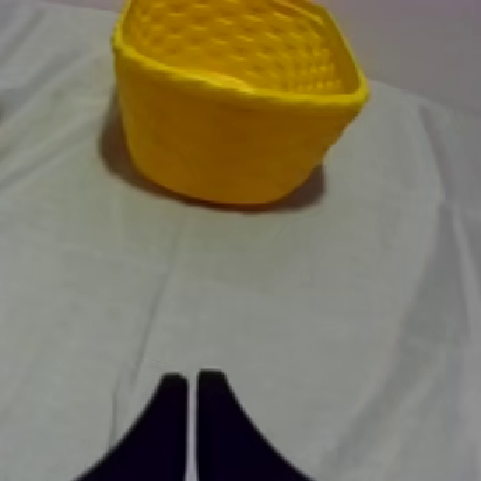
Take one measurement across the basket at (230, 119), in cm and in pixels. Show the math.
Real size ≈ 16.1 cm
Opposite edges: (119, 102), (365, 102)
Apparent size = 365 - 119 = 246 px
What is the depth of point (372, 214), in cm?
42.7
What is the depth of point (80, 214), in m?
0.356
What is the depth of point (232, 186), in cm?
37.4
